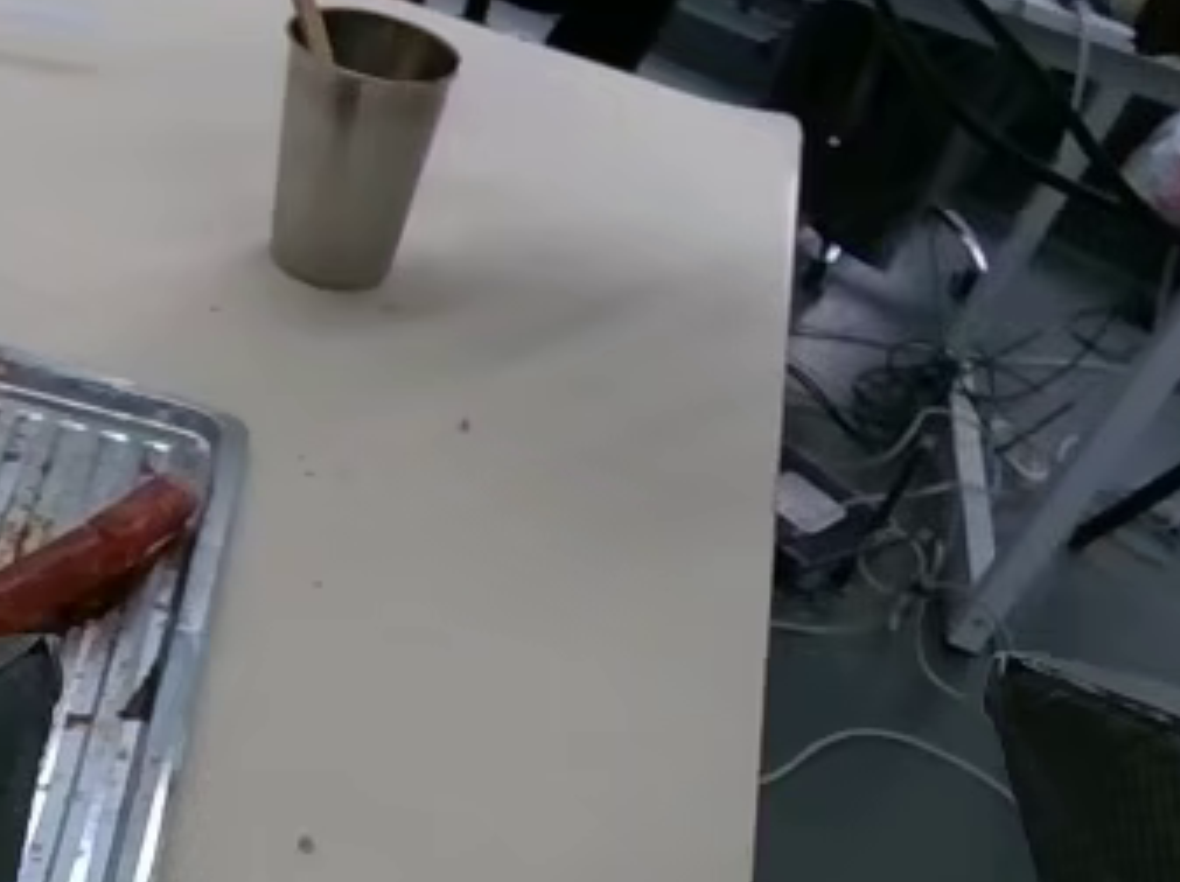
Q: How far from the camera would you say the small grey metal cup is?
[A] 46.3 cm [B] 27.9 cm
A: [A] 46.3 cm
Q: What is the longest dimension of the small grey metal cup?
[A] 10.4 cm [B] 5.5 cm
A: [A] 10.4 cm
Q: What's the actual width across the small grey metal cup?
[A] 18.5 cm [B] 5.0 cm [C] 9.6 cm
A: [B] 5.0 cm
